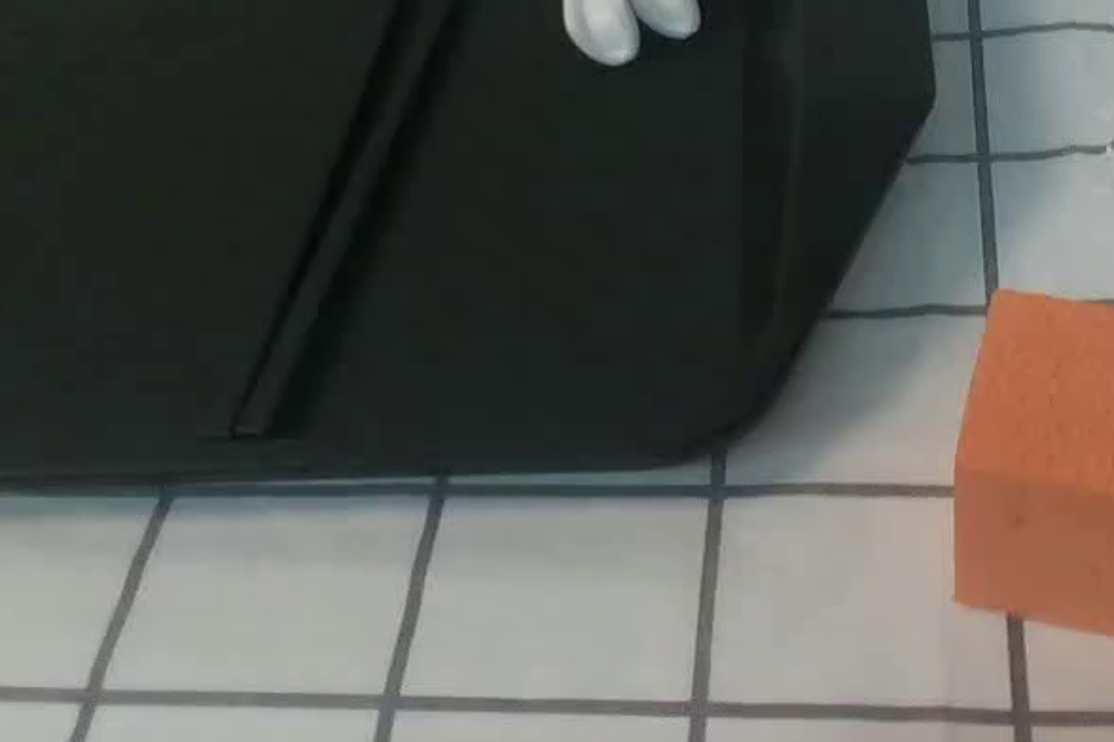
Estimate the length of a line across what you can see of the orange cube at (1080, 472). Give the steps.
Real size ≈ 5.0 cm
Edges: (1051, 625), (1112, 305)
Size in the image = √((1112 - 1051)² + (625 - 305)²) = 326 px
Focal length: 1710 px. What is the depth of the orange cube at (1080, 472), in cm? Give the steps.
Distance = focal length · real size / size in the image = 1710 · 5.0 / 326 = 26.2 cm
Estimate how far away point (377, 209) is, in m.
0.346
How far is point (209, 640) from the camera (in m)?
0.279
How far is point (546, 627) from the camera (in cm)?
27.5
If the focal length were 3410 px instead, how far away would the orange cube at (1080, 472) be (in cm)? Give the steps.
Distance = focal length · real size / size in the image = 3410 · 5.0 / 326 = 52.3 cm
